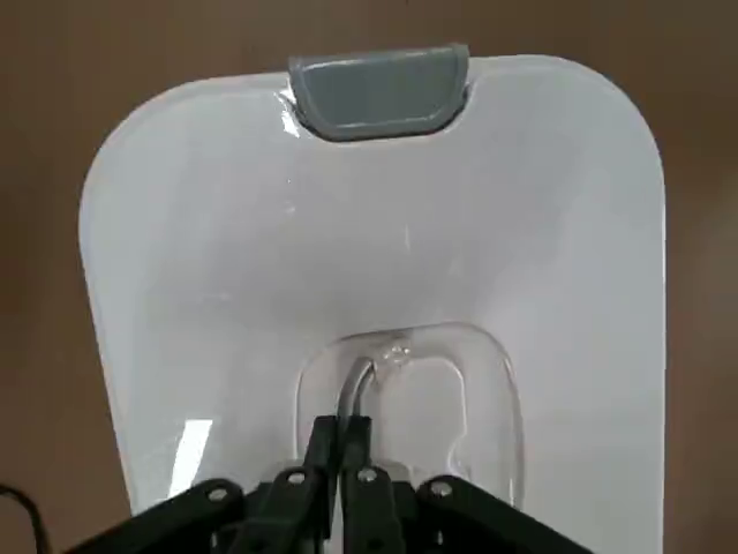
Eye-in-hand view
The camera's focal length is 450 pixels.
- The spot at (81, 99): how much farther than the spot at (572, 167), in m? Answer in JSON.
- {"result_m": 0.125}
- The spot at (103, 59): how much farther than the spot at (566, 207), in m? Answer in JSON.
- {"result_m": 0.120}
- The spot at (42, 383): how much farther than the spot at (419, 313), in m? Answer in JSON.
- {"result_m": 0.145}
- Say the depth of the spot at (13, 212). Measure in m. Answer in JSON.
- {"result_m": 0.305}
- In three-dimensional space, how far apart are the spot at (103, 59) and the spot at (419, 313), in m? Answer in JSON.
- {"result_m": 0.281}
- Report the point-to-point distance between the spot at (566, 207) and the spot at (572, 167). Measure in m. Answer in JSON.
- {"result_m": 0.015}
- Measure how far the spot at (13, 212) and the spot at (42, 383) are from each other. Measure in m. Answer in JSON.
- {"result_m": 0.123}
